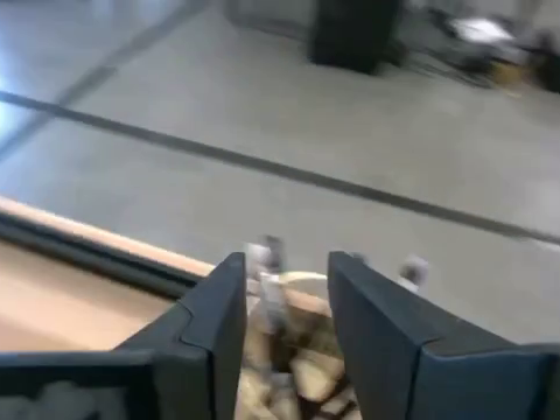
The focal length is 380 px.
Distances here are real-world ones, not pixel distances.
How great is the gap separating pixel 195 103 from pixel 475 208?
141.6cm

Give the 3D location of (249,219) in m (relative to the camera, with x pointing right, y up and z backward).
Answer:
(-0.122, -0.038, -1.470)

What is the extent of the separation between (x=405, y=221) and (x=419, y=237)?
0.289 ft

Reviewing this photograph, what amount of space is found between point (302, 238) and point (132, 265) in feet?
3.835

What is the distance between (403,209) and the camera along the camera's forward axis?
1605 millimetres

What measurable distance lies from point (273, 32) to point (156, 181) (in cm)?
161.9

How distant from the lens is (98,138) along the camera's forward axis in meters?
1.678

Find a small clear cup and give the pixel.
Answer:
(294, 349)

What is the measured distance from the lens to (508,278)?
143.4cm

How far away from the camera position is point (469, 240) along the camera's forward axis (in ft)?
5.034

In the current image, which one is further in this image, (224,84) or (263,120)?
(224,84)

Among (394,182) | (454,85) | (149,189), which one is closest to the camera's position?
(149,189)

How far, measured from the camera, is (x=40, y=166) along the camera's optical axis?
1.521 m

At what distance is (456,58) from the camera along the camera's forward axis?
2.571 meters

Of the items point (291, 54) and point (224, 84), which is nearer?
point (224, 84)

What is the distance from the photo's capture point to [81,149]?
161.7cm

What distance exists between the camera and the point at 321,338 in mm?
167

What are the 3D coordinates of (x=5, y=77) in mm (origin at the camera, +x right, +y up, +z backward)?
(-1469, 708, -1917)
